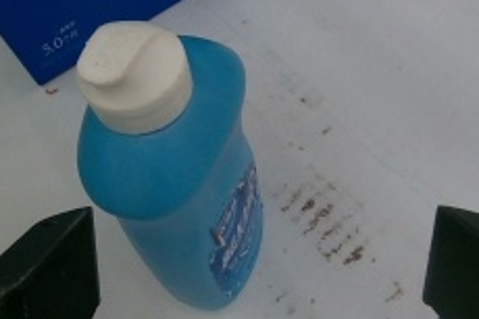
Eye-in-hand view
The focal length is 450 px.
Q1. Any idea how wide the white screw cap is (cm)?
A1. 3.2 cm

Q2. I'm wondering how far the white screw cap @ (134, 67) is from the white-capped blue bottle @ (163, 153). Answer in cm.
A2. 2.9 cm

